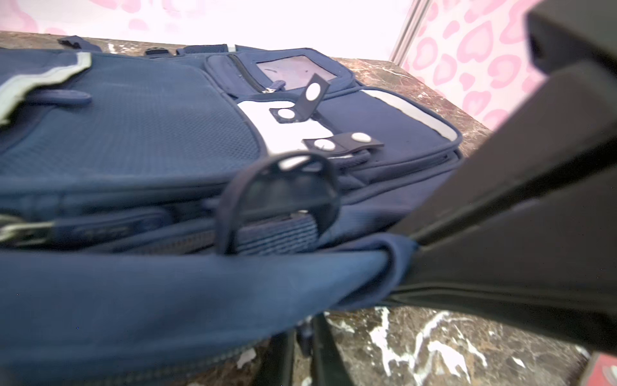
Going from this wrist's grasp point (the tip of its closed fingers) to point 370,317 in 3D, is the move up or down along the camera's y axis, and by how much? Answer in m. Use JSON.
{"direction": "down", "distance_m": 0.033}

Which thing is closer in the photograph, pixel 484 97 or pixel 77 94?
pixel 77 94

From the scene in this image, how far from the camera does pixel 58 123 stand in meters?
0.102

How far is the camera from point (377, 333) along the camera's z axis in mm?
149

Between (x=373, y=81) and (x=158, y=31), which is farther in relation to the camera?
(x=373, y=81)

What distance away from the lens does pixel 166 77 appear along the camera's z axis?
0.609ft

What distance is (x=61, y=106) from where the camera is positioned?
4.45 inches

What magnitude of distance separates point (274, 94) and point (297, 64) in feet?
0.435

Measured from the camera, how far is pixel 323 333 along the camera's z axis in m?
0.074

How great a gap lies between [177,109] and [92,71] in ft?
0.330

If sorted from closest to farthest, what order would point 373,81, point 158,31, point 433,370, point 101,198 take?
point 101,198 → point 433,370 → point 158,31 → point 373,81

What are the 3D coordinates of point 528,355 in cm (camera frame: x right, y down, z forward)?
(17.1, 11.4, 16.1)

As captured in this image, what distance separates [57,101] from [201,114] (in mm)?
68

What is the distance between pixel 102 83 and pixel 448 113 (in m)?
0.540

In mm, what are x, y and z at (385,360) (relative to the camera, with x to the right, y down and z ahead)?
(55, 102, 139)

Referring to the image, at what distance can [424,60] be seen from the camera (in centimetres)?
58.8

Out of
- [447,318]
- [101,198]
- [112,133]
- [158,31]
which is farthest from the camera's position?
[158,31]

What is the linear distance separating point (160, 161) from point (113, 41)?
15.92 inches

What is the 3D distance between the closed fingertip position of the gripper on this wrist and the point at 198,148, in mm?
87

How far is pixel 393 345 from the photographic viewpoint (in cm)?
14.6

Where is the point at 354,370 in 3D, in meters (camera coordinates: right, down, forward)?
(0.033, 0.102, 0.133)

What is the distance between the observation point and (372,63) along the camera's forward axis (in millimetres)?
559

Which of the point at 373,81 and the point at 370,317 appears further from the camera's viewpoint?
the point at 373,81

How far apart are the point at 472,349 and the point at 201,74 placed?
305 mm

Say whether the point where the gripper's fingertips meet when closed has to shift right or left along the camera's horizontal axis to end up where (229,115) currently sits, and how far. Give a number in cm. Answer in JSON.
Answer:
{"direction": "left", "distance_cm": 4.7}

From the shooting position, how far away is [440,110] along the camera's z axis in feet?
1.466

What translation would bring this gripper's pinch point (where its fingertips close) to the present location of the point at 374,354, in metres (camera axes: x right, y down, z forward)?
(0.049, 0.048, 0.046)
